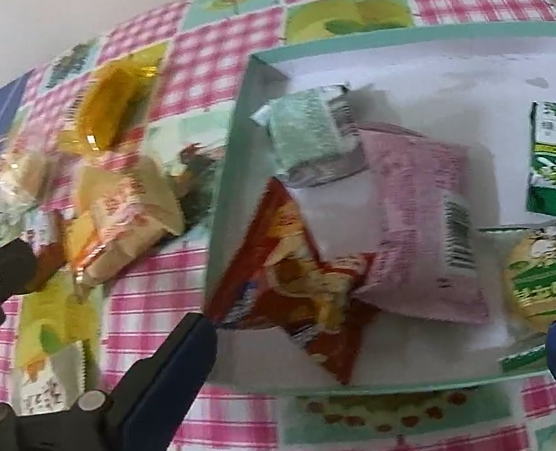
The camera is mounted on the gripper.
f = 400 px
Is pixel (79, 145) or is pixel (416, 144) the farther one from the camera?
pixel (79, 145)
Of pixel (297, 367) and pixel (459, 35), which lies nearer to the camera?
pixel (297, 367)
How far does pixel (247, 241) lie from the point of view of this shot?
6.9 inches
